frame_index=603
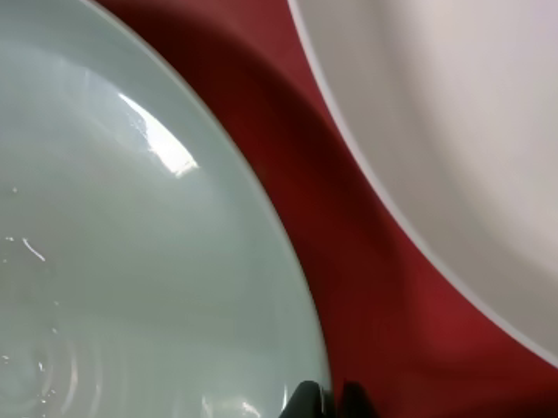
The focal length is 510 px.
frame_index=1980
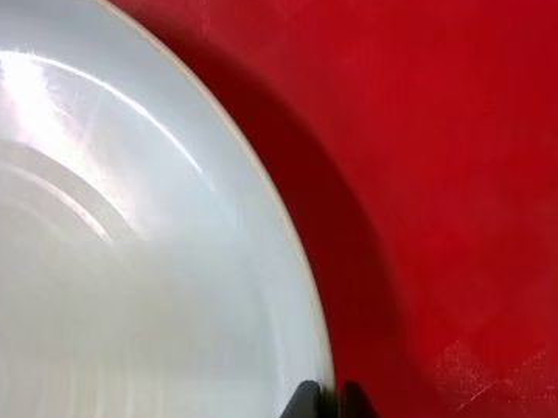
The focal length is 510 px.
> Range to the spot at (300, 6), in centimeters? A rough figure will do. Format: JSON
{"result_cm": 11}
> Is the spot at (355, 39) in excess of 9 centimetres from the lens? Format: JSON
{"result": true}
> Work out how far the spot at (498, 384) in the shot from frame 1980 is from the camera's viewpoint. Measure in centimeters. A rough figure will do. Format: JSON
{"result_cm": 10}
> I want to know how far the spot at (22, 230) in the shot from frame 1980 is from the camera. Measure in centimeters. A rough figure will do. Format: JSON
{"result_cm": 12}
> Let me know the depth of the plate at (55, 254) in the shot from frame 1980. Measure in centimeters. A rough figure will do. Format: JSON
{"result_cm": 12}
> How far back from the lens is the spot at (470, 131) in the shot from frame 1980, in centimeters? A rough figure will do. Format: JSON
{"result_cm": 10}
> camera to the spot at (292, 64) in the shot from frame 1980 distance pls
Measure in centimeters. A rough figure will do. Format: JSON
{"result_cm": 11}
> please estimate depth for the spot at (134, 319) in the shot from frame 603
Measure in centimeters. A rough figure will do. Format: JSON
{"result_cm": 12}
